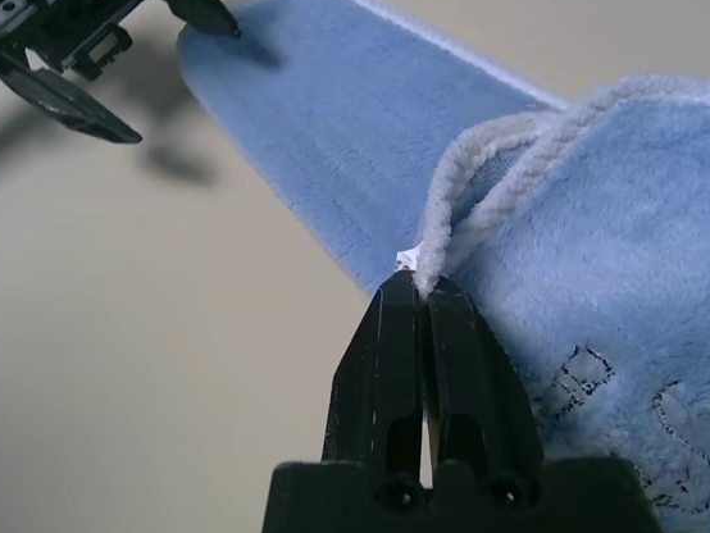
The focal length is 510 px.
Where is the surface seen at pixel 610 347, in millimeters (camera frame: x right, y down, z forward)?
(58, 18, 113)

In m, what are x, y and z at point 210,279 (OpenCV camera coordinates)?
(-0.068, 0.006, 0.239)

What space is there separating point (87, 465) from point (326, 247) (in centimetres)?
13.4

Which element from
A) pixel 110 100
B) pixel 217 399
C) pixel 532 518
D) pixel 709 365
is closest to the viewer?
pixel 532 518

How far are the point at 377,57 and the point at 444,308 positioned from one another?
209mm

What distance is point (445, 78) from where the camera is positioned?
0.253m

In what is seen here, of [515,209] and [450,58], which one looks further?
[450,58]

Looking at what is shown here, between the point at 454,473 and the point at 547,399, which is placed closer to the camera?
the point at 454,473

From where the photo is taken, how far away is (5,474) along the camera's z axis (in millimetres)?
222

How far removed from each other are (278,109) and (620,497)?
10.14 inches

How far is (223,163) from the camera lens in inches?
10.85

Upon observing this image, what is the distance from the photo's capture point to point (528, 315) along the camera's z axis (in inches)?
4.85

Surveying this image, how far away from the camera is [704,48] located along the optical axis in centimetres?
22.0

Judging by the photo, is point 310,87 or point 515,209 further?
point 310,87

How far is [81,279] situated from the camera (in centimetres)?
26.6

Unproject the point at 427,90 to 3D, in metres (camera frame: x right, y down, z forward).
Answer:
(0.037, -0.089, 0.251)

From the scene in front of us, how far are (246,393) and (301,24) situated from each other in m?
0.228

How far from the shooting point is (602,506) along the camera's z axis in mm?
59

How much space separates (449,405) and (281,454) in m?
0.125

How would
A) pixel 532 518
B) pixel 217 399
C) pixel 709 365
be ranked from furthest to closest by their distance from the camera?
pixel 217 399
pixel 709 365
pixel 532 518

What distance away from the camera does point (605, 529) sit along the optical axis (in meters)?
0.057

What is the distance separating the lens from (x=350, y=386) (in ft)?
0.303

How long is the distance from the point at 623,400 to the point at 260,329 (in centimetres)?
14.7
